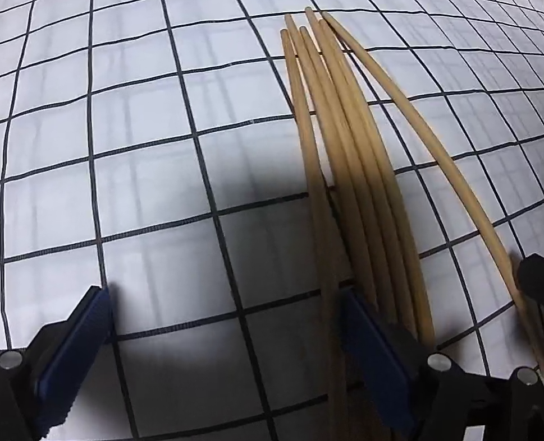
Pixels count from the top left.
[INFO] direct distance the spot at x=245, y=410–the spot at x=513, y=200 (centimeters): 16.6
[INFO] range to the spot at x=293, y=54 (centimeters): 16.5
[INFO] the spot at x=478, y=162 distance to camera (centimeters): 15.9
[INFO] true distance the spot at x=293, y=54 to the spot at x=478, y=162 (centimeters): 11.4
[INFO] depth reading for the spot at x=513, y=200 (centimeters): 15.4
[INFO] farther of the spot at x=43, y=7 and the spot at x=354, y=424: spot at x=43, y=7
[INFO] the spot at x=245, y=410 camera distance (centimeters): 10.7
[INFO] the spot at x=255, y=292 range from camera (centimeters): 12.2
